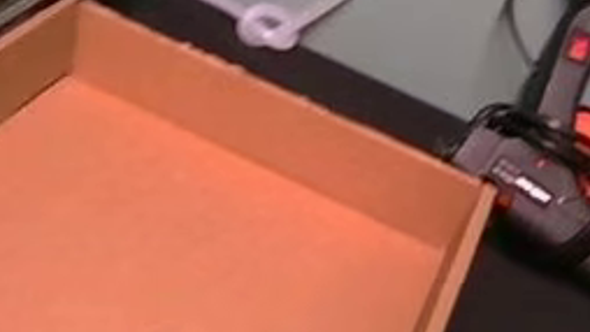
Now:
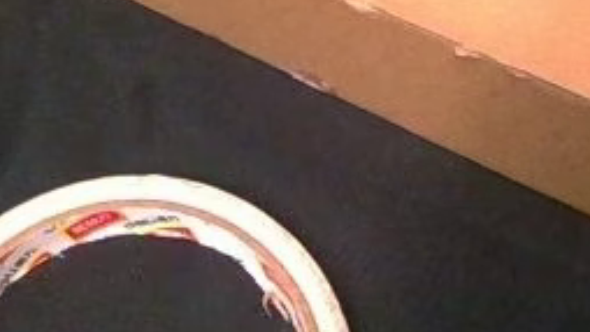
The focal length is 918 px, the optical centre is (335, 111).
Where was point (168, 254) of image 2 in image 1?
out of view
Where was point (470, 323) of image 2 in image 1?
out of view
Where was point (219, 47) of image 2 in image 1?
out of view
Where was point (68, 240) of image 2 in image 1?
out of view
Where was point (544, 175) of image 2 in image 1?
out of view
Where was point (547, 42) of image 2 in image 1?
out of view
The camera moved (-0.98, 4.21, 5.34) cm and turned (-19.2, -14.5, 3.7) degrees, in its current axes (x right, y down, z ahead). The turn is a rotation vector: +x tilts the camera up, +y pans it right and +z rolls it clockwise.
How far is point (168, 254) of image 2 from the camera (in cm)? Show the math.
Match in image 1: out of view, so can't triangulate
Depth by eye ≈ 20.0 cm
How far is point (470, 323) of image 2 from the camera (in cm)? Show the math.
Match in image 1: out of view, so can't triangulate
Depth by eye ≈ 19.2 cm
